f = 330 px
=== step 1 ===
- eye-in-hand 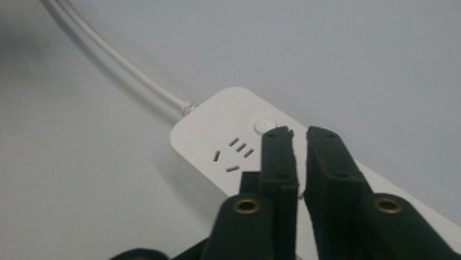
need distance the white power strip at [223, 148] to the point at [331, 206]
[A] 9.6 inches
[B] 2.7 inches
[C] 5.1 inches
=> [C]
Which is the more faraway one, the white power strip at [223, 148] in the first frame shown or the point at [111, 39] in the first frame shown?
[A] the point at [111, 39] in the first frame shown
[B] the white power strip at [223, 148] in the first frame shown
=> [A]
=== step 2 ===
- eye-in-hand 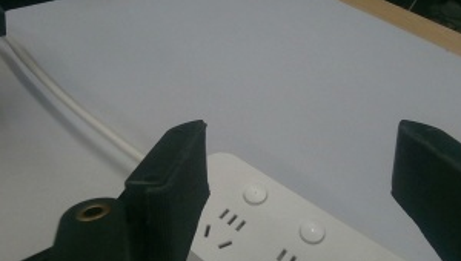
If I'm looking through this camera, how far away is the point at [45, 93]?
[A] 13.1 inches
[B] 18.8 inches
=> [A]
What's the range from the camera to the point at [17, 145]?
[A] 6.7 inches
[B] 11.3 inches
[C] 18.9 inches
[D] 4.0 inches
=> [B]
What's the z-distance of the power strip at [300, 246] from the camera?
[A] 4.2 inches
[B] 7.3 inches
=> [B]
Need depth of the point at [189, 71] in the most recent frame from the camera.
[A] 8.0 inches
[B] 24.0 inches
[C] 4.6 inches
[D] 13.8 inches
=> [D]
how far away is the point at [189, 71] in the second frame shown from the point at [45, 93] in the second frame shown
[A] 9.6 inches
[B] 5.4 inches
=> [B]
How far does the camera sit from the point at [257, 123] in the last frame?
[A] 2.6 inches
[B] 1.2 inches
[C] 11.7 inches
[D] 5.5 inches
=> [C]
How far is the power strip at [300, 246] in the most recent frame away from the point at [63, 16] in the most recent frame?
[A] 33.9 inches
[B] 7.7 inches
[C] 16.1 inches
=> [C]
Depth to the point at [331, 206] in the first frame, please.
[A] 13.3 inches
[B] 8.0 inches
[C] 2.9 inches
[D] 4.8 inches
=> [C]
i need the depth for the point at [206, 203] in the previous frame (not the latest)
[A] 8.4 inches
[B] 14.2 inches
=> [A]
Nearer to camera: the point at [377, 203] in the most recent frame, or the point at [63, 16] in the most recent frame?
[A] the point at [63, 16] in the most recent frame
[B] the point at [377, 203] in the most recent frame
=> [B]
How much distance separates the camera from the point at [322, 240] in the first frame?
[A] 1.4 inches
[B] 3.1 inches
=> [B]
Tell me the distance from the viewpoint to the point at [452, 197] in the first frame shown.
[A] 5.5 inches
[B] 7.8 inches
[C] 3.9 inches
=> [B]
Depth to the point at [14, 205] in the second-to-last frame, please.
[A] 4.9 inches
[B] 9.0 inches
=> [B]
